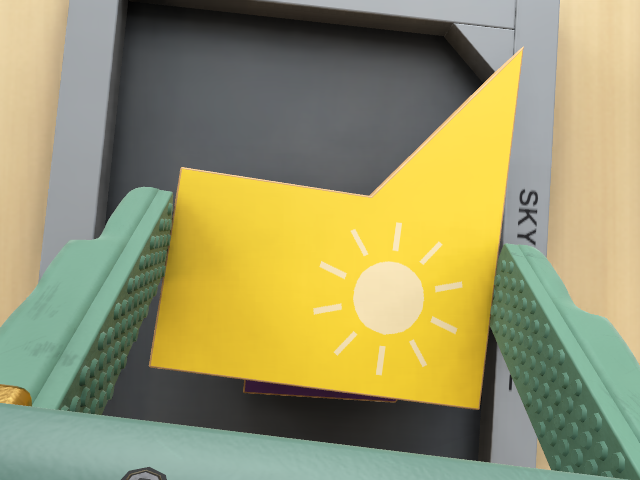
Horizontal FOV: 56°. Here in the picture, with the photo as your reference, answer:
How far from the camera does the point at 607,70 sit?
23.1 cm

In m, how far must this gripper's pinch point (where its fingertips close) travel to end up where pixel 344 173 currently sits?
0.067

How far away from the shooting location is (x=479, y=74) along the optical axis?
8.58 inches

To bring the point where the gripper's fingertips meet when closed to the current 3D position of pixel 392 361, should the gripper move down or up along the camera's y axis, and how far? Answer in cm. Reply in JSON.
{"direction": "down", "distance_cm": 2.7}

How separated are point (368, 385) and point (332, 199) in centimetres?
4.7

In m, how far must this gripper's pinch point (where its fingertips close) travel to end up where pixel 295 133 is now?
0.074

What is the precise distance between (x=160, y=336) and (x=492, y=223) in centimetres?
8.7

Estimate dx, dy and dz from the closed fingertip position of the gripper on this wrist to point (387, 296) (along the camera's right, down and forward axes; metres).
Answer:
(0.013, 0.011, -0.003)

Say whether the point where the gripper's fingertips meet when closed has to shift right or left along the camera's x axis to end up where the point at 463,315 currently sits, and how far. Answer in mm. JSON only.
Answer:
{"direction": "right", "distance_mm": 32}

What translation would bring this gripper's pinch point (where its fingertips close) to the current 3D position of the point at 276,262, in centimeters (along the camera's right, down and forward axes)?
(-1.5, 0.3, -0.5)

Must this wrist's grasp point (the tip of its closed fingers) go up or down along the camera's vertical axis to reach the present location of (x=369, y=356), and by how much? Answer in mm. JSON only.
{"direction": "down", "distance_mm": 26}

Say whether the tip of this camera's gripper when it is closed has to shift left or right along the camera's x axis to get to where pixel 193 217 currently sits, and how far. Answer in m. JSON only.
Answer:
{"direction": "left", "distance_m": 0.035}

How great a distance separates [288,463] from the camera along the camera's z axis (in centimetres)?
6.2

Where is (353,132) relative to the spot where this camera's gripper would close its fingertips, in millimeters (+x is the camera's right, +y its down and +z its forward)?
(8, -41, 63)

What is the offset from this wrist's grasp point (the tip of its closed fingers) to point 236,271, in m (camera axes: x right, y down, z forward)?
(-0.024, 0.005, -0.006)

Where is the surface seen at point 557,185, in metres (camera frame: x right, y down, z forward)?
(0.090, -0.021, 0.226)

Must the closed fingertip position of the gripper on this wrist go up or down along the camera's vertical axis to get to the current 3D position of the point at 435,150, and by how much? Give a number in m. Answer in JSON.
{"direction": "up", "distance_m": 0.026}

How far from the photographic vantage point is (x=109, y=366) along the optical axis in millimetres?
105

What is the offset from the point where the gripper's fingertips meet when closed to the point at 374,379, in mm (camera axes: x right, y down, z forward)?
(10, 32, -5)

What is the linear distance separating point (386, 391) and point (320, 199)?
1.98 inches
